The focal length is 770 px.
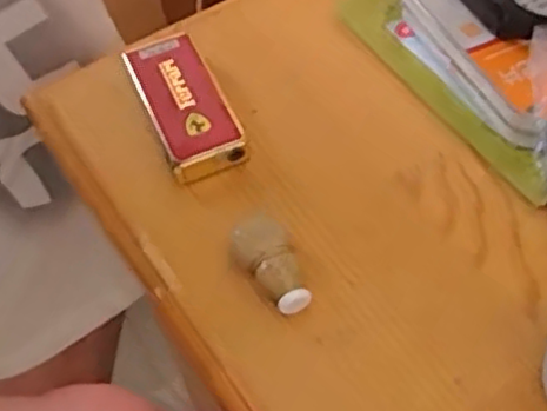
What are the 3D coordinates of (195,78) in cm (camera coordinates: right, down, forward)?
(-3.4, -5.6, 34.8)

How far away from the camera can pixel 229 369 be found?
284mm

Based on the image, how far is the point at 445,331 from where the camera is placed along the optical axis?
28.4 centimetres

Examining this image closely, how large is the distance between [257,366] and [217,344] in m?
0.018

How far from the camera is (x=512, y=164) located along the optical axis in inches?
12.60

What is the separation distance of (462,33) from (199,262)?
0.500ft

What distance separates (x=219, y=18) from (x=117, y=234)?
131mm

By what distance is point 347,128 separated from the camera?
0.345 meters

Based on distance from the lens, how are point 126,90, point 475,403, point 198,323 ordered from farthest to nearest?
point 126,90 > point 198,323 > point 475,403

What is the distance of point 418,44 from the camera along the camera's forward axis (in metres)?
0.368

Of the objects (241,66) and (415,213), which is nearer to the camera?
(415,213)

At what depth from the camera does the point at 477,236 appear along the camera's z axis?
307mm

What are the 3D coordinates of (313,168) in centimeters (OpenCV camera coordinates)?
(1.8, -1.6, 33.6)

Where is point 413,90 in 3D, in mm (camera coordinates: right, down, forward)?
(64, -53, 351)

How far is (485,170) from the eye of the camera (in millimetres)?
322

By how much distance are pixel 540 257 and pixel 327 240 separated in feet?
0.278

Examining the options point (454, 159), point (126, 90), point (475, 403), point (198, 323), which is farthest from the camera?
point (126, 90)

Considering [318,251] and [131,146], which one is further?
[131,146]

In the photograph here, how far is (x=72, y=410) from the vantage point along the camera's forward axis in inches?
9.69

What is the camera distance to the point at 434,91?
13.77 inches

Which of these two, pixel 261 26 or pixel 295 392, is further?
pixel 261 26

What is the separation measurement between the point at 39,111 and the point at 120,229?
0.077 meters

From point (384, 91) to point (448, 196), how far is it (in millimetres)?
64
